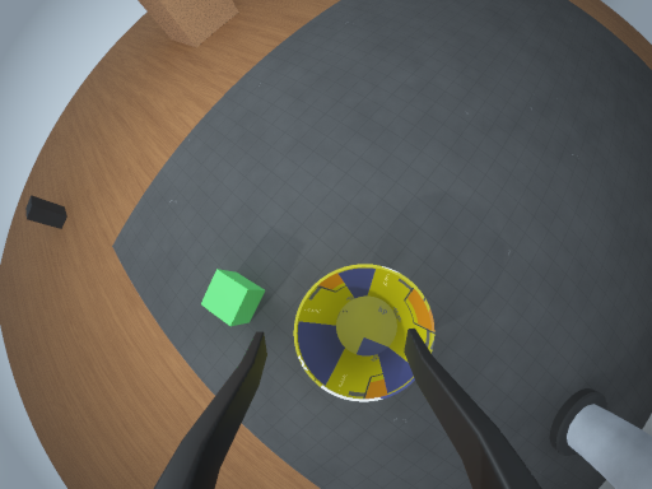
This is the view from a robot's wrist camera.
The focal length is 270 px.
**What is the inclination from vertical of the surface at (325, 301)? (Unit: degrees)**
23°.

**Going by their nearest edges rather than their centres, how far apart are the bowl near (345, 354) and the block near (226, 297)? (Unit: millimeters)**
62 millimetres.

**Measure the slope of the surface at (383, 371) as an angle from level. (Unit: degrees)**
67°.

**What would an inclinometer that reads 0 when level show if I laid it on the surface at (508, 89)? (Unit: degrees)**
0°.

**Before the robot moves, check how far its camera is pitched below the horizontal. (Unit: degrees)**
75°.

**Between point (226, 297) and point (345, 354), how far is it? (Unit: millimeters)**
132 millimetres.

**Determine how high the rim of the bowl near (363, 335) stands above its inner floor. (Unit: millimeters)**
58 millimetres.

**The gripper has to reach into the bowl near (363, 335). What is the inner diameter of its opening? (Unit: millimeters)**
110 millimetres.

